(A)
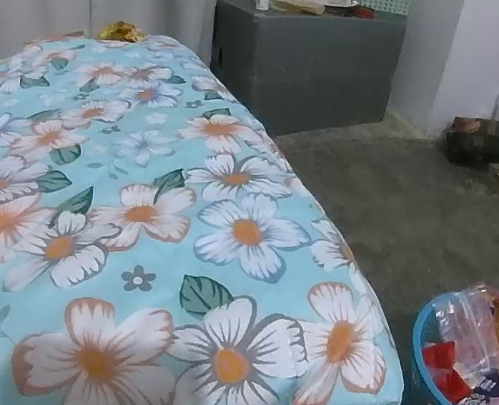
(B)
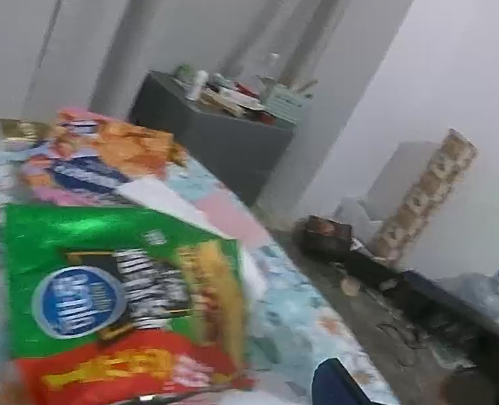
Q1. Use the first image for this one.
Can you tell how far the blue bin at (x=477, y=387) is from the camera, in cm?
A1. 50 cm

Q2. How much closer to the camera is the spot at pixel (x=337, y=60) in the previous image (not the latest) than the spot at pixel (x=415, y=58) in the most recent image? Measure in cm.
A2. 31 cm

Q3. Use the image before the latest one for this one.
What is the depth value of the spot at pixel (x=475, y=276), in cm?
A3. 93 cm

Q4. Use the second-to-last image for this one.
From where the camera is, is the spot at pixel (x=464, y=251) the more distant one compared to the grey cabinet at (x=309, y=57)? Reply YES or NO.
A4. NO

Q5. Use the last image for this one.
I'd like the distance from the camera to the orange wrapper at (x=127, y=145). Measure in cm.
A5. 45 cm

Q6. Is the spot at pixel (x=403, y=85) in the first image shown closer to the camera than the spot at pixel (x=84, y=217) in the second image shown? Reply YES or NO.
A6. NO

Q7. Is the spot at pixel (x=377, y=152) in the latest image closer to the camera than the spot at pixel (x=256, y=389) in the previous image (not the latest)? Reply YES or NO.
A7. NO

